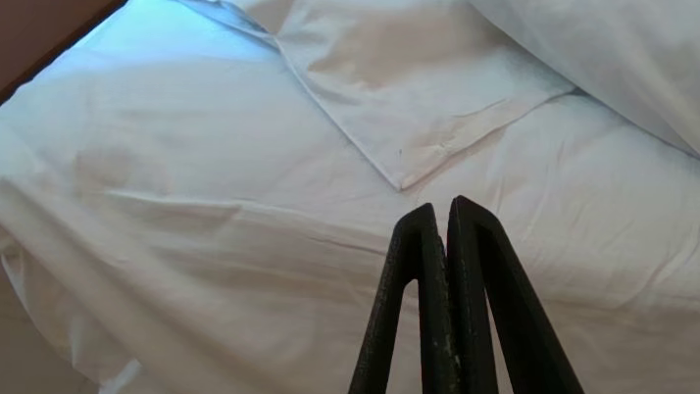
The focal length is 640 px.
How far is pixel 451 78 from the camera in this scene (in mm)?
501

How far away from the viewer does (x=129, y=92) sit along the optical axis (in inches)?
20.19

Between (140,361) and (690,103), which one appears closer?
(690,103)

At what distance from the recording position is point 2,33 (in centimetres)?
165.0

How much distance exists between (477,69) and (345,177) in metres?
0.153

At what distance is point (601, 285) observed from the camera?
0.398 m

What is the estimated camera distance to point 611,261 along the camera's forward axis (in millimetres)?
398

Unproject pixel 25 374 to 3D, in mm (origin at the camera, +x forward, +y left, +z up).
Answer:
(992, 500, -275)

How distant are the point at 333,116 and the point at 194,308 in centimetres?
17.2

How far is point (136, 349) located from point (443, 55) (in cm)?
33.5

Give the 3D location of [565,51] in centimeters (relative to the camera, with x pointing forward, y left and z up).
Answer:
(46.4, -15.6, 10.5)

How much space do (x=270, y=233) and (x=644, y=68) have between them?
27.3 centimetres

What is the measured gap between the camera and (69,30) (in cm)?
186.3

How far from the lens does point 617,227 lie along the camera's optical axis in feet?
1.335

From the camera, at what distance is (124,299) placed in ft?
1.574

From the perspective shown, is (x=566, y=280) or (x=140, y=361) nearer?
(x=566, y=280)

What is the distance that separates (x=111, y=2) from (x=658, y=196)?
76.05 inches

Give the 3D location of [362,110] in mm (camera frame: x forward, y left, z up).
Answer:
(463, -9, 61)

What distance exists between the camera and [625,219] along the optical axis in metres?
0.409

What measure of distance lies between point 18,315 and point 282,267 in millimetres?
822
